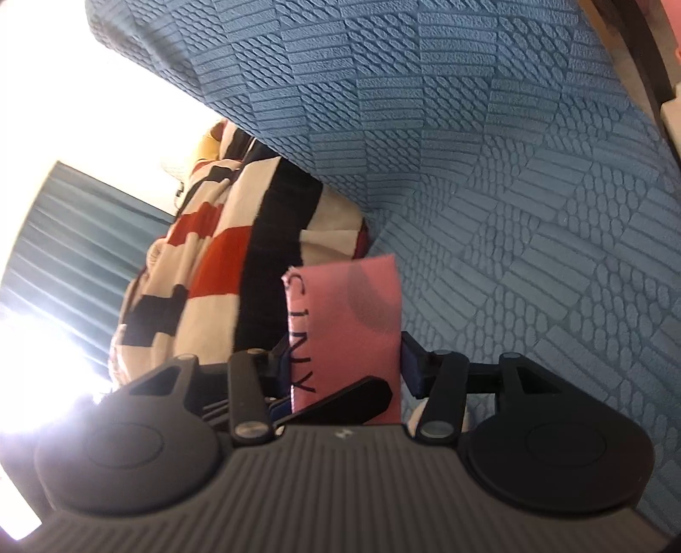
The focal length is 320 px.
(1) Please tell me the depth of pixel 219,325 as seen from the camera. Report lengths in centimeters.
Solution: 35
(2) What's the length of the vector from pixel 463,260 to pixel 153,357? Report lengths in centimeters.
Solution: 42
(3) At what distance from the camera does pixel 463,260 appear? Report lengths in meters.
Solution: 0.27
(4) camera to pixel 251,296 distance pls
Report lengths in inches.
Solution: 14
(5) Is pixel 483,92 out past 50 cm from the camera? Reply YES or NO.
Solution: NO
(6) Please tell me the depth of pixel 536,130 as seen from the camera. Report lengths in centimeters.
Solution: 22
